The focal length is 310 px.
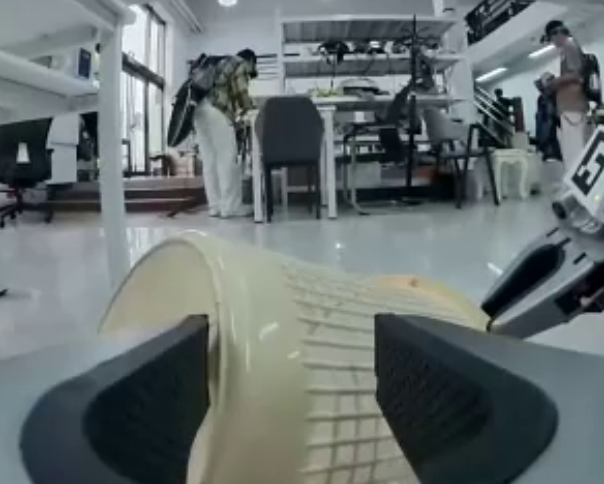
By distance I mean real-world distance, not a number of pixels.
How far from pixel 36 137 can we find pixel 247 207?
74.03 inches

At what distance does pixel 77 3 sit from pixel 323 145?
69.85 inches

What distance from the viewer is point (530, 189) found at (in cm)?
262.7

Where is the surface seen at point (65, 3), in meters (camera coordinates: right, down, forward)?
(-0.514, -0.477, 0.433)

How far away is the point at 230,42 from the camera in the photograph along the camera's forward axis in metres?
5.079

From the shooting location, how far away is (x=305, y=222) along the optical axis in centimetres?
207.9

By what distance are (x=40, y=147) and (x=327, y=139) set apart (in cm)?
235.6

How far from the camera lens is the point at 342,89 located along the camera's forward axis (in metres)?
2.758

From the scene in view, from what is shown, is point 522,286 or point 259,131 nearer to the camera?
point 522,286

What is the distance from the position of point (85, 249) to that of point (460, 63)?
3762mm

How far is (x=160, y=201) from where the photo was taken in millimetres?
2913

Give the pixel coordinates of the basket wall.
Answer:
[298,406]

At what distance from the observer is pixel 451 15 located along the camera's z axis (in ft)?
8.256

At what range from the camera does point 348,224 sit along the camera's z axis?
1944 millimetres

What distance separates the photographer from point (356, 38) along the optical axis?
294.4 centimetres

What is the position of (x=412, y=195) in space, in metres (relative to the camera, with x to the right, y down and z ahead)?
(1.094, -0.430, 2.984)

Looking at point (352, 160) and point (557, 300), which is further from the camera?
point (352, 160)

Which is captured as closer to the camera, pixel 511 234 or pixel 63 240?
pixel 511 234
